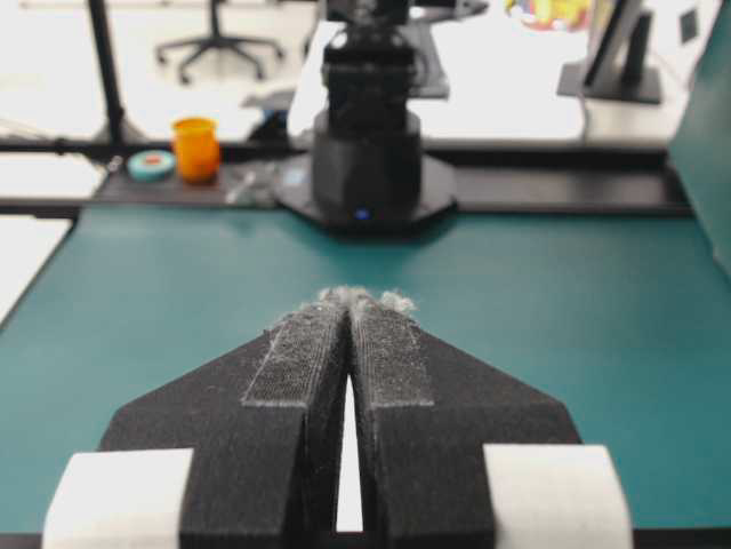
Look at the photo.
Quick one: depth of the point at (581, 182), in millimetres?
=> 838 millimetres.
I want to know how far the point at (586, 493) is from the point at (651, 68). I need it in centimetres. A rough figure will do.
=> 111 centimetres.
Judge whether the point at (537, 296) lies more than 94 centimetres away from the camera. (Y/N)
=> N.
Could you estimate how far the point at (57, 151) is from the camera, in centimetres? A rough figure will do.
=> 91 centimetres.
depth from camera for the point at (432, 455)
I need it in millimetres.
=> 77 millimetres.
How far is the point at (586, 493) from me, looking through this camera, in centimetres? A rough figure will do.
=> 8 centimetres.
